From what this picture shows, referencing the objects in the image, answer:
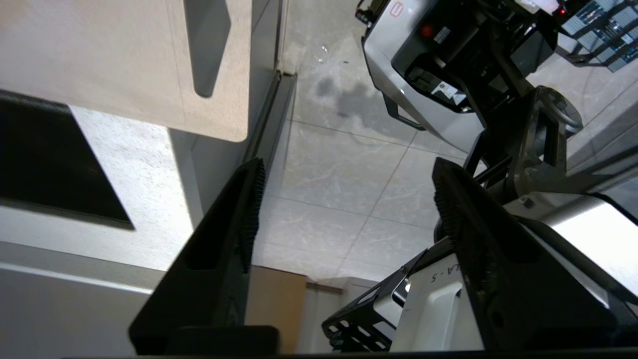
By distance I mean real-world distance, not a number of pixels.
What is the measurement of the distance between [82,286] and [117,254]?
118 mm

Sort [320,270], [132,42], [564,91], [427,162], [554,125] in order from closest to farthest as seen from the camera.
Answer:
[132,42], [554,125], [564,91], [427,162], [320,270]

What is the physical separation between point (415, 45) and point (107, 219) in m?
0.82

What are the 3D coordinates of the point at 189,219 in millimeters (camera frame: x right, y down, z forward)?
(-200, 61, 495)

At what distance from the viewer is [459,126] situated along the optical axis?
3.350 feet

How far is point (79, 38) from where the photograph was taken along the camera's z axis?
0.28 metres

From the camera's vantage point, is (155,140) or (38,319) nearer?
(155,140)

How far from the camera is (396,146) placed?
1437mm

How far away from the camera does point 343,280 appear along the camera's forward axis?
2.67 metres

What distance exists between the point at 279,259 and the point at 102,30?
2399 millimetres

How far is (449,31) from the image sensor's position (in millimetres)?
826

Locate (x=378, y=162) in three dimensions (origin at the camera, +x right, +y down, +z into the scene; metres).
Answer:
(0.284, -0.083, 1.539)

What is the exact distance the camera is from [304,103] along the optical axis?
134.3 centimetres

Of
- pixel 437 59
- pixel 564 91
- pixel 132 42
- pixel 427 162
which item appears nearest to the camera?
pixel 132 42

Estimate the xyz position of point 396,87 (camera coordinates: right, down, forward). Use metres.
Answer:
(0.227, -0.273, 0.945)

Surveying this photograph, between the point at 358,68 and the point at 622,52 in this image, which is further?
the point at 358,68

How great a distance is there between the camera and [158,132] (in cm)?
34.9

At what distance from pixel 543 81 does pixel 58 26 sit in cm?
133.3

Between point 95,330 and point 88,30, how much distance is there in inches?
23.94

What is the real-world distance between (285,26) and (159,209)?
846mm

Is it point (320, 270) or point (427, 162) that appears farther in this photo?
point (320, 270)

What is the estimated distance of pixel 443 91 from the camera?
0.97m

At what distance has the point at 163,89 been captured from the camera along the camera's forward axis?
0.977 ft
